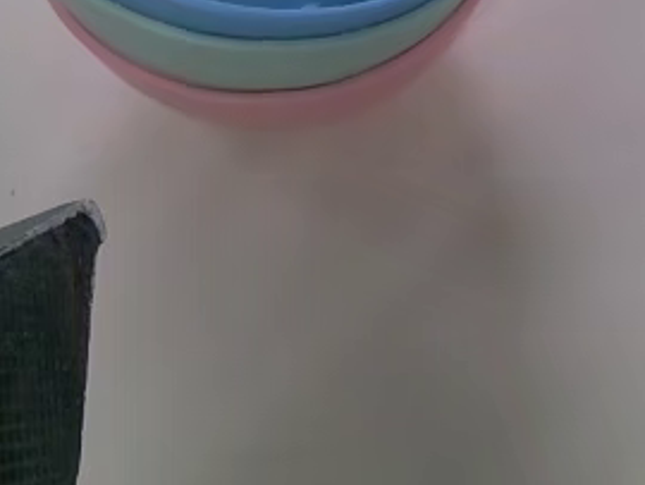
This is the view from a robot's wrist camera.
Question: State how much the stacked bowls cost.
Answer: Can't tell from the photo.

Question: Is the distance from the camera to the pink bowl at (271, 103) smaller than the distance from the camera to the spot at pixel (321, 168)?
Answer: yes

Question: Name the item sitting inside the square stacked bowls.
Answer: The bowls are round, not square.

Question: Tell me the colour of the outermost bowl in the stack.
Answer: The outermost bowl is pink.

